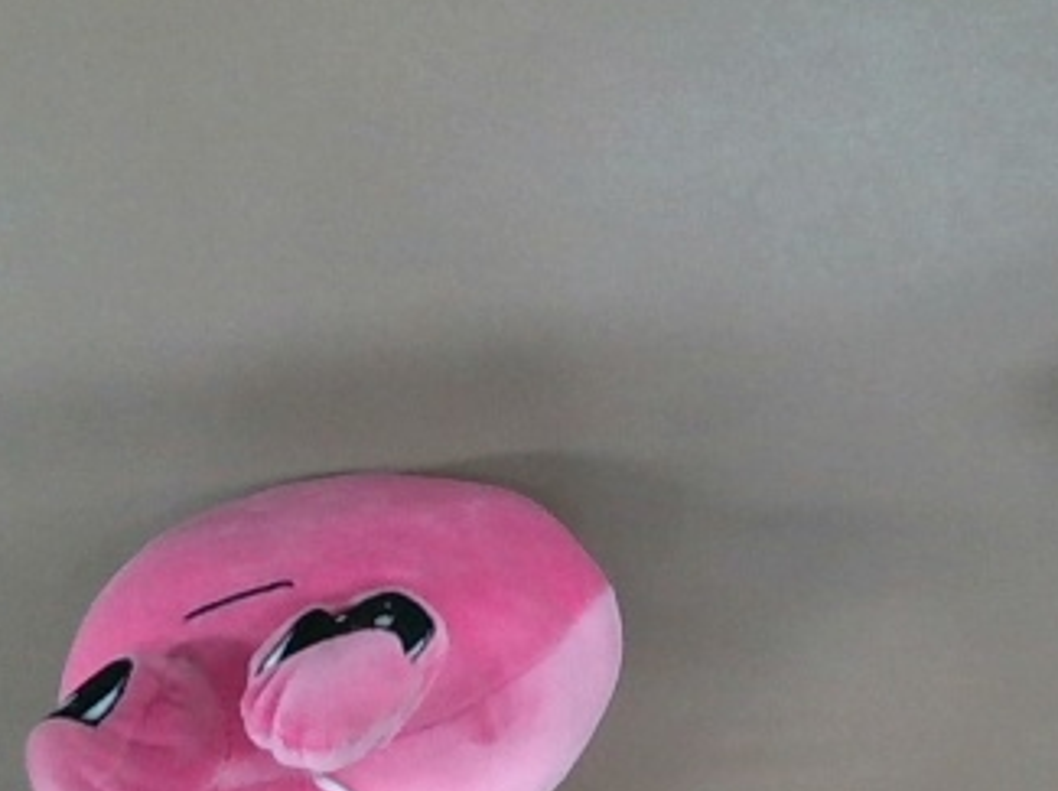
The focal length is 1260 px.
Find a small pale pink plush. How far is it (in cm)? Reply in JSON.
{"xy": [343, 678], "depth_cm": 31.0}
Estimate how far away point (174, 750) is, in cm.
32.5
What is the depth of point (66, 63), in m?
0.454
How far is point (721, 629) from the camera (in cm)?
50.4
